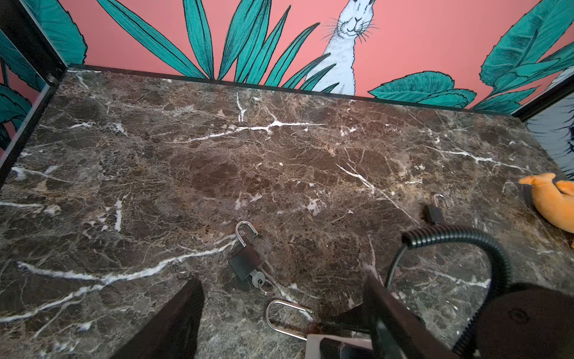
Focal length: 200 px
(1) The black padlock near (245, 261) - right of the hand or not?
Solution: Nope
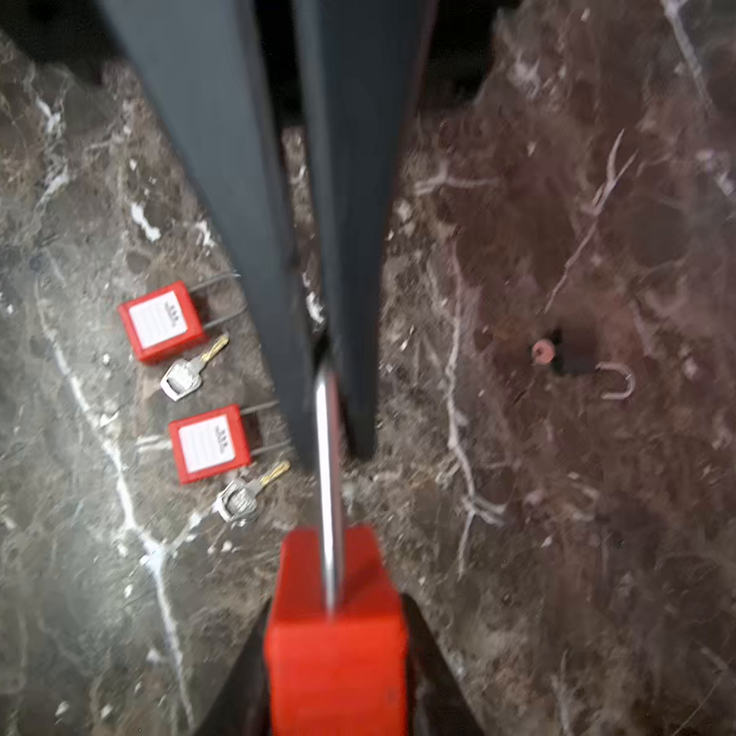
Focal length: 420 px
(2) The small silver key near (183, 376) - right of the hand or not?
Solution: Nope
